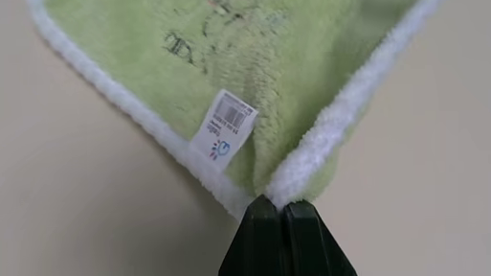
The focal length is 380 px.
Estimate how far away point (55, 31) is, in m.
0.196
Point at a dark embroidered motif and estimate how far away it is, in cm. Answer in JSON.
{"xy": [213, 25], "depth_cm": 18.0}
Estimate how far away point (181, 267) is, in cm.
18.9
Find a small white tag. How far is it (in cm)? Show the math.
Pixel: (227, 127)
Opposite edges: (205, 161), (241, 101)
Span in the image = √((241 − 205)² + (161 − 101)²) = 70 px
True span ≈ 3.0 cm
Depth = focal length × true span ÷ span in the image = 380 × 3.0 ÷ 70 = 16.3 cm
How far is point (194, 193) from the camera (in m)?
0.197
